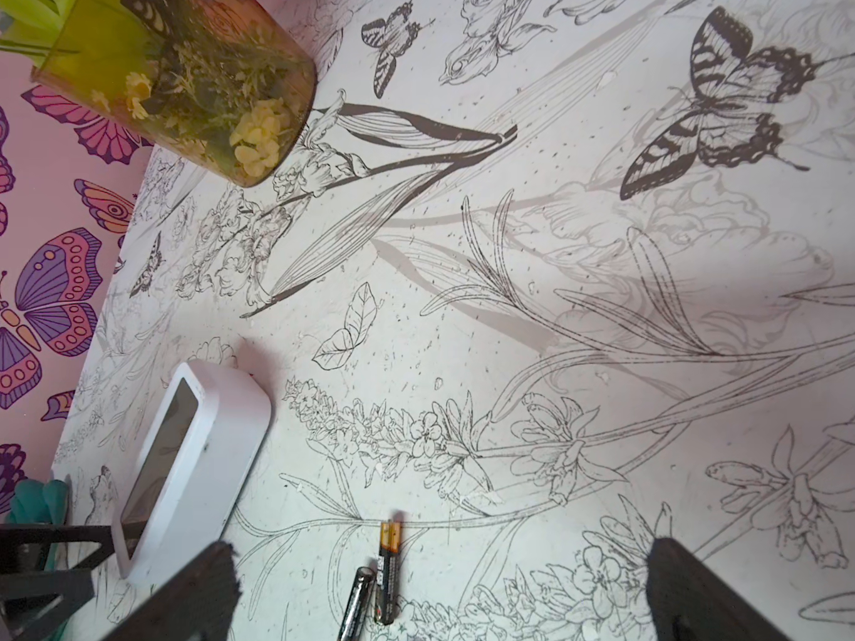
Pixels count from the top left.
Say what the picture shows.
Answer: A surface with a botanical and butterfly print holds two batteries, a white device with a screen and a yellowish container with flowers, beside a pink butterfly-patterned backdrop.
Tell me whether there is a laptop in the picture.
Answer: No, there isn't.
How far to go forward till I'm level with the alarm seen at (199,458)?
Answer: 14.4 centimeters more.
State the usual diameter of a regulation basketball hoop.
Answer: About 46 cm (18 inches).
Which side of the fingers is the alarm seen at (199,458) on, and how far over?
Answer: Estimate: 15.6 centimeters left.
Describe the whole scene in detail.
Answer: A white surface printed with line drawings of flowers, leaves and butterflies fills most of the view, with two small batteries lying near the bottom and a white device with a dark screen to the left. A yellowish translucent container decorated with flowers stands at the top left, next to a pink backdrop covered in colorful butterflies. Dark gripper parts show along the bottom and left edges.
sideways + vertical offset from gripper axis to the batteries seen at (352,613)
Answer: Just 4.6 centimeters left and 13.2 centimeters down.
